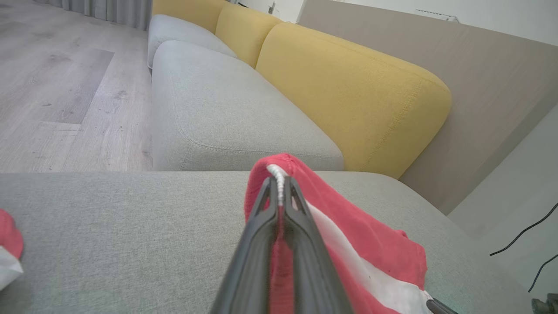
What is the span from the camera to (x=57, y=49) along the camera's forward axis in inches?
52.45

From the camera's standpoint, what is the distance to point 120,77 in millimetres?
1336

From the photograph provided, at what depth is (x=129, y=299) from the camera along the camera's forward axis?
0.532ft

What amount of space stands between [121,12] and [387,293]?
3629mm

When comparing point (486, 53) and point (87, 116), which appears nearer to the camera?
point (486, 53)

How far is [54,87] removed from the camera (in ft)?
3.262

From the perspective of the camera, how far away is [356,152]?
2.521ft

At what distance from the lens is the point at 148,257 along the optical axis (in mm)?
194

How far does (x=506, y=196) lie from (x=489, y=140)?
1.073 ft

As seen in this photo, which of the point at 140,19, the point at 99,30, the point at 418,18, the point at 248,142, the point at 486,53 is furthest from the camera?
the point at 140,19

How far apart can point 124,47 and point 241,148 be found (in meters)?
2.120

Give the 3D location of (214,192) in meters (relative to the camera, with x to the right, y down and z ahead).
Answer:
(-0.093, 0.037, 0.306)

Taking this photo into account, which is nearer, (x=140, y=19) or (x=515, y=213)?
(x=515, y=213)

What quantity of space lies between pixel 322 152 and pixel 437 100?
0.425 m

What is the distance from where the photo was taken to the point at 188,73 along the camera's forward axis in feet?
2.508

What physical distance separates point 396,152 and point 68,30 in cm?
264.0

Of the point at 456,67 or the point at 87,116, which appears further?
the point at 87,116

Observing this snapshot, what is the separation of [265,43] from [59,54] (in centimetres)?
133.8

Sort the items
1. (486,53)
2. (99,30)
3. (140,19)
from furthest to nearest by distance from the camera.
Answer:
(140,19) > (99,30) > (486,53)

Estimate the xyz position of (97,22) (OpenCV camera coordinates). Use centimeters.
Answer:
(-200.4, -159.8, 222.9)

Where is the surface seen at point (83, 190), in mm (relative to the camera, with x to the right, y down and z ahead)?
(-225, 28, 236)

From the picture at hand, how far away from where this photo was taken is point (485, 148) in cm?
70.4

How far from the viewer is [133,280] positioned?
0.174 m
